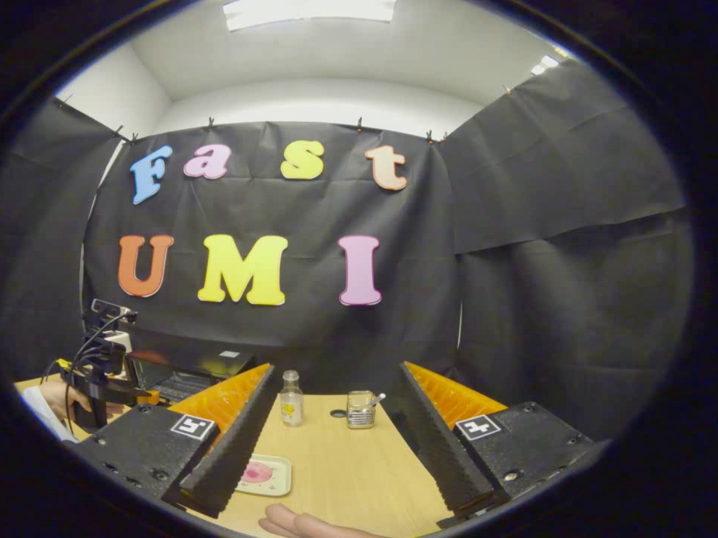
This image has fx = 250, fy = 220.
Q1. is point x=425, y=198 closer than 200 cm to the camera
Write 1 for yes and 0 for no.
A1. 1

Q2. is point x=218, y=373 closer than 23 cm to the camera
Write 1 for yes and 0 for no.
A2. 0

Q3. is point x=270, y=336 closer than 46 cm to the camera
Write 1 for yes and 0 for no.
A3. 0

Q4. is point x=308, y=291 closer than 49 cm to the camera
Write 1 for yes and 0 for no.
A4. 0

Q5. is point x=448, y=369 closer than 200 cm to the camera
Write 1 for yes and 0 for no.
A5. 1

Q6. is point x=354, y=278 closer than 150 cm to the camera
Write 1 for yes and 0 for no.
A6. 1

